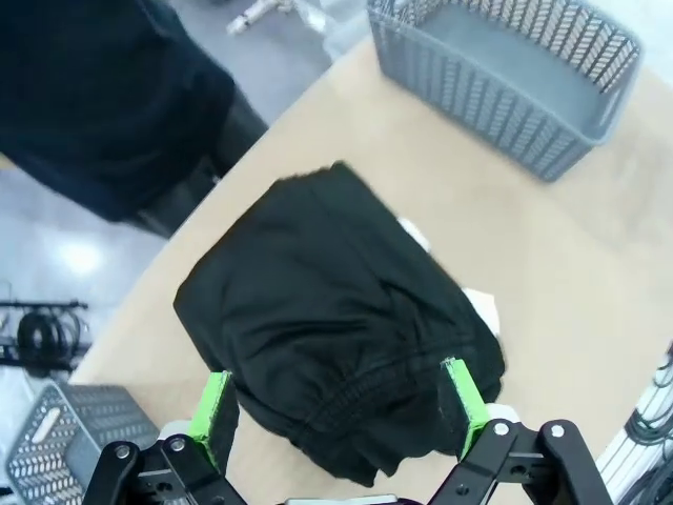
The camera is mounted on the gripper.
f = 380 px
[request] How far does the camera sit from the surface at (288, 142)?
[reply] 46.8 cm
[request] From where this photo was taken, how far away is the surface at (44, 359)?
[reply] 126.0 cm
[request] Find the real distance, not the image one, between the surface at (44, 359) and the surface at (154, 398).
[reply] 134.8 cm
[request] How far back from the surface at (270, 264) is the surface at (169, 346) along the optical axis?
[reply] 17.3 cm
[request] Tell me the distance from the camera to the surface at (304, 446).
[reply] 28.5 cm
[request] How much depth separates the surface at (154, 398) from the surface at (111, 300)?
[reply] 100.7 cm
